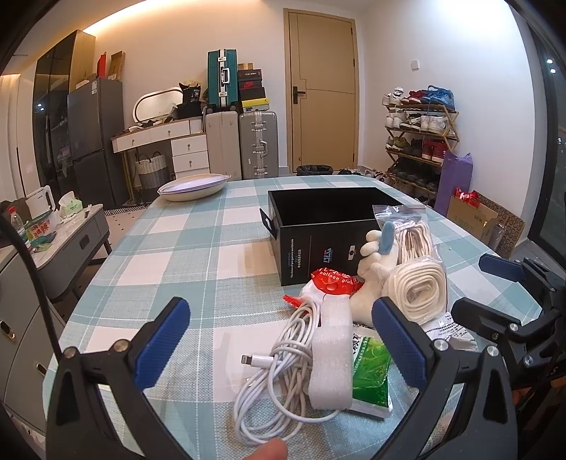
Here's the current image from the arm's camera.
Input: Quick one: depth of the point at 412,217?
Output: 22 centimeters
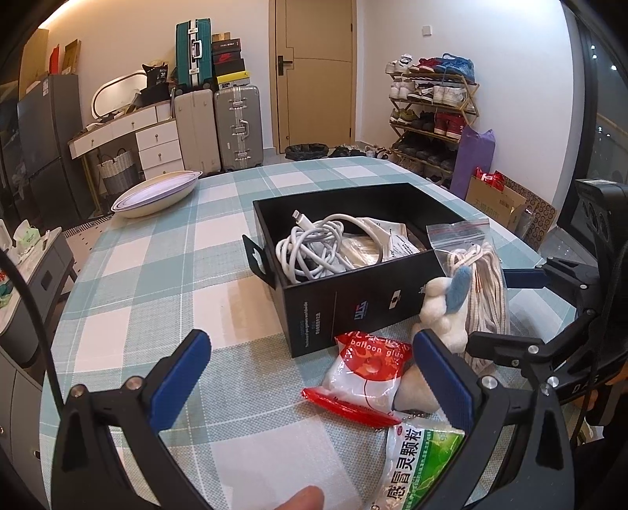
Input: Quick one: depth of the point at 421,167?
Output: 162 centimeters
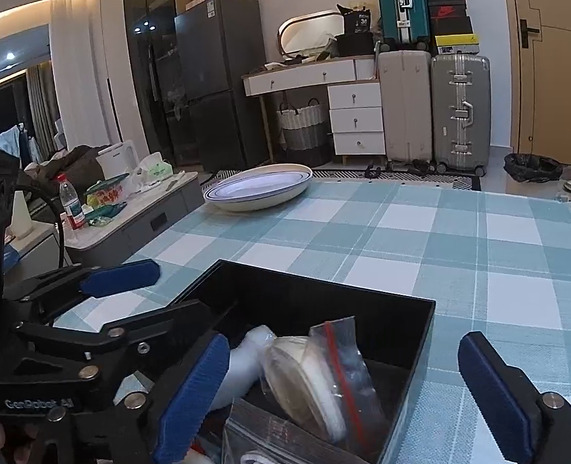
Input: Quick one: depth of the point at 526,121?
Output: 167 centimeters
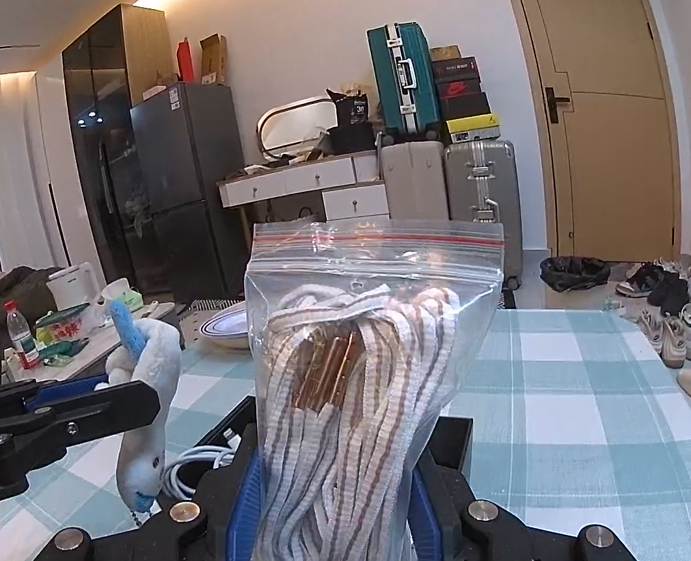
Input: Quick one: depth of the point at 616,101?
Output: 180 centimeters
